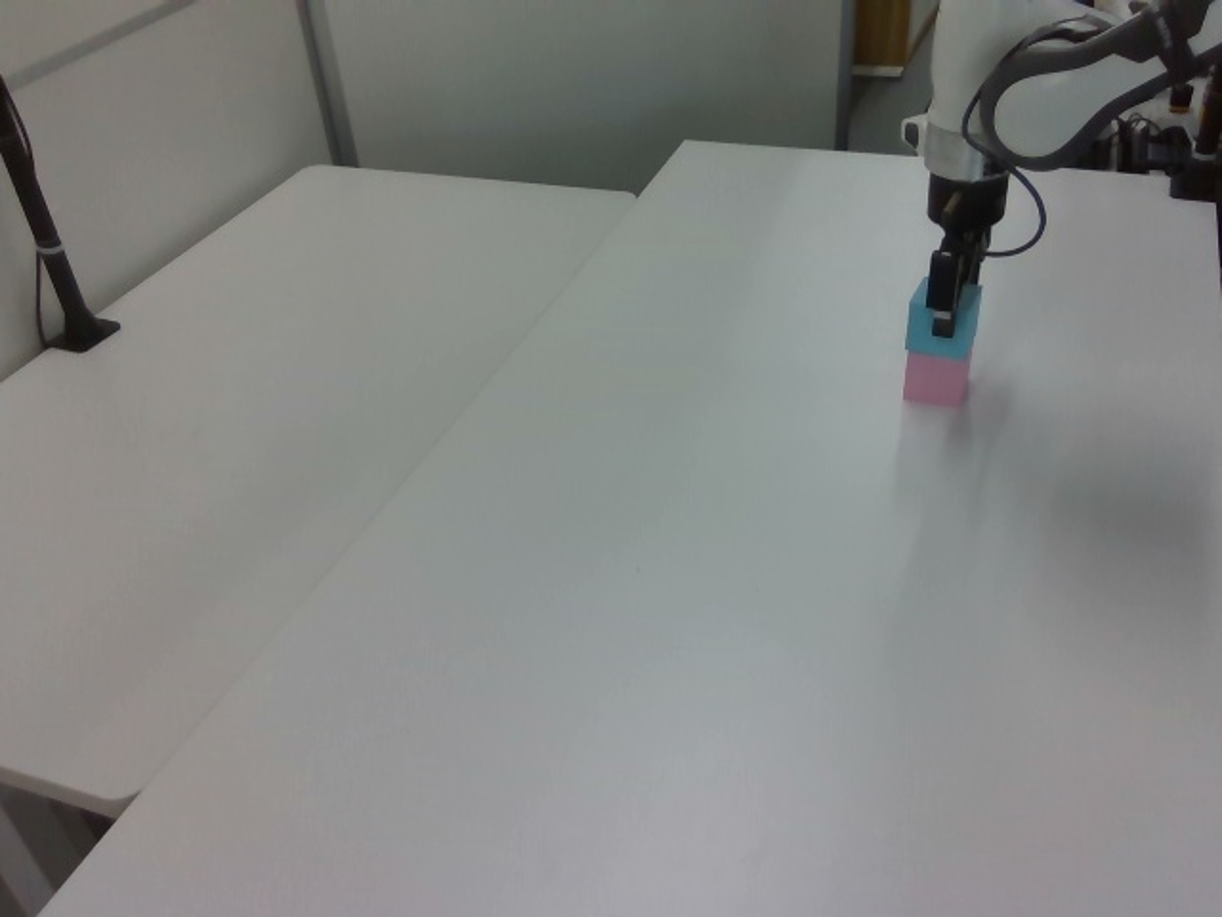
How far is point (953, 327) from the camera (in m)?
1.201
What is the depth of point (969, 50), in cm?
103.7
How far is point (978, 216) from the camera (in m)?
1.136
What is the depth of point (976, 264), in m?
1.251
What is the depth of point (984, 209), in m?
1.133
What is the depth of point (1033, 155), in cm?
97.2
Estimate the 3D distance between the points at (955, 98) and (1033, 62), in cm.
12.5
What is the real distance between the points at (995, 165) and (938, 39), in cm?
12.9
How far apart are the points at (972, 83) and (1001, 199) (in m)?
0.132
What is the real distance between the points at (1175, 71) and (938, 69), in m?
0.228
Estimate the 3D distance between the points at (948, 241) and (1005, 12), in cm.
22.6
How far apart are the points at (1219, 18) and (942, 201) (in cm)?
31.5
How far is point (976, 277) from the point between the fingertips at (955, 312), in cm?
4.9
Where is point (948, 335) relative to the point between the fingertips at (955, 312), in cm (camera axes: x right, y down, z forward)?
-2.0, 2.9, -4.3
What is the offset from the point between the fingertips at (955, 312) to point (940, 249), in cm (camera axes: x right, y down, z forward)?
-3.3, -5.7, -6.0
